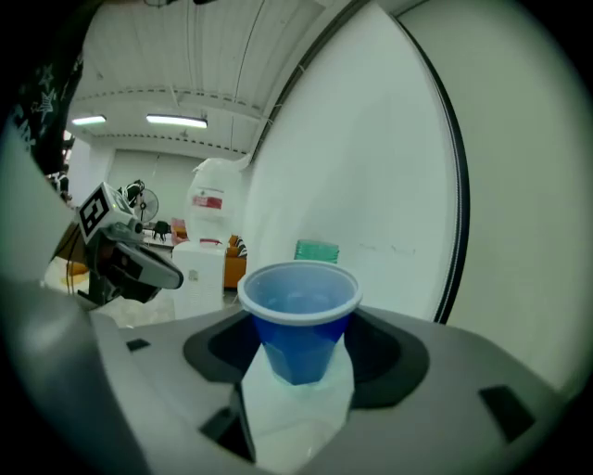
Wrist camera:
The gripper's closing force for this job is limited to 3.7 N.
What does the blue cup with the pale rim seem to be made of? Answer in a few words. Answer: Thin plastic
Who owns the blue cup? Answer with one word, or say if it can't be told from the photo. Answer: Unknown
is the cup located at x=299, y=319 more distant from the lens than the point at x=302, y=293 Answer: No.
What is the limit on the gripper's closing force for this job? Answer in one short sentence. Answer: The gripper's closing force is limited to 3.7 N.
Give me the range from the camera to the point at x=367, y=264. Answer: Close to 24.9 cm.
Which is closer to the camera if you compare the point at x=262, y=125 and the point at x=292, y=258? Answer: Pretty sure it's the point at x=292, y=258.
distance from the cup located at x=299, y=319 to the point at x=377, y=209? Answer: Approximately 24.9 cm.
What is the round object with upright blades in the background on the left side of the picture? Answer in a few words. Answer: An electric fan
